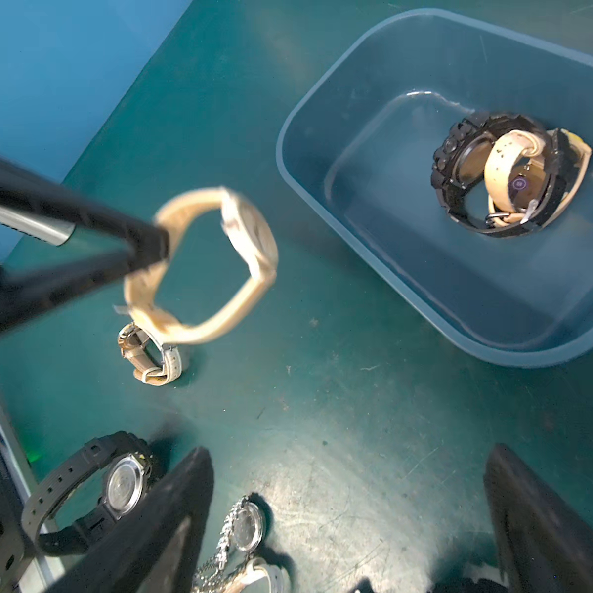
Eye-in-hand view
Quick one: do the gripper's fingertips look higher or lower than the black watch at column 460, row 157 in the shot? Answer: lower
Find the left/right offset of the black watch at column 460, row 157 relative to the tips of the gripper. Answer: 7.6 cm to the right
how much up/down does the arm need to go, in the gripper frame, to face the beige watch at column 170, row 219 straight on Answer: 4.7 cm up
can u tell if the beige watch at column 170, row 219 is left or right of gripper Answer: left
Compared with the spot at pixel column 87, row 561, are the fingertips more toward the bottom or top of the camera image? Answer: top
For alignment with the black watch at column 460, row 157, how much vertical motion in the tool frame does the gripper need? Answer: 6.0 cm up
